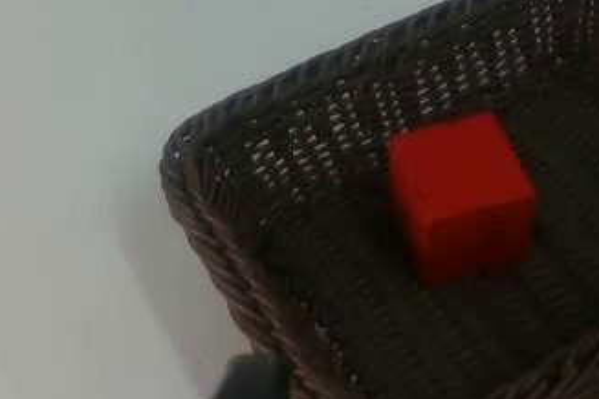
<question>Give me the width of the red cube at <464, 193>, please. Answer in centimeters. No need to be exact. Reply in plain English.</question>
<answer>The width of the red cube at <464, 193> is 6 centimeters.</answer>
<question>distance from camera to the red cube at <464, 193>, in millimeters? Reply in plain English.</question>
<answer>From the lens, the red cube at <464, 193> is about 472 millimeters away.</answer>
